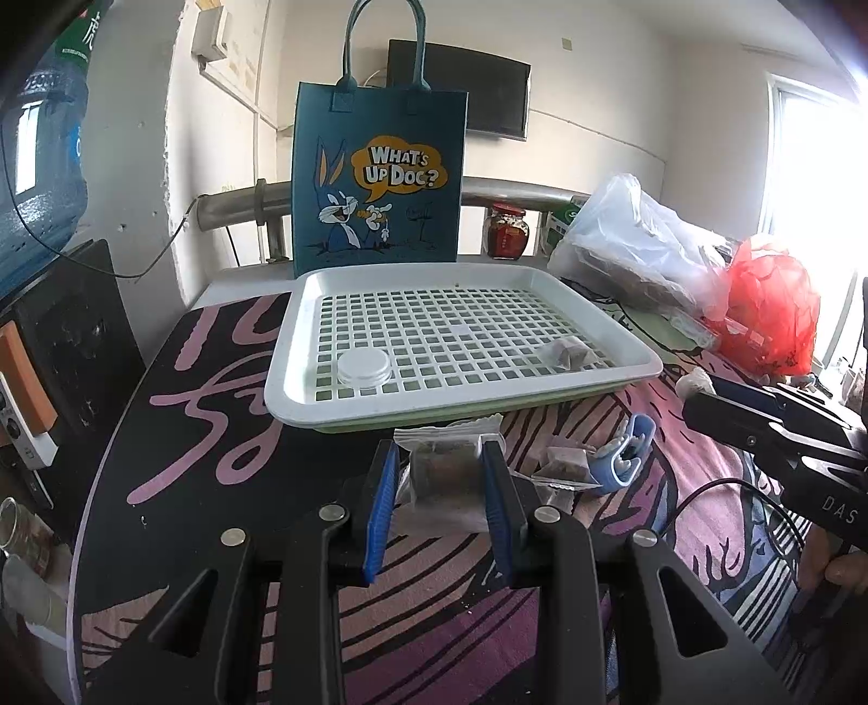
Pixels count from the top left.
If y increases upward from the bottom of the image, is the y of the red-lidded jar minus the y of the blue clip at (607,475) positive or negative?
positive
Pushing the white round lid over toward the red-lidded jar: right or left, camera view?
right
Under the rule 'ignore the red-lidded jar unless it is the nearer of it and the white round lid to the lens', is the red-lidded jar ignored?
yes
To set a sponge in the opposite half of the image from the blue clip, should the robot put it in the right or left half?
left
Which of the blue clip or the red-lidded jar leaves more empty space between itself and the top of the image?
the blue clip
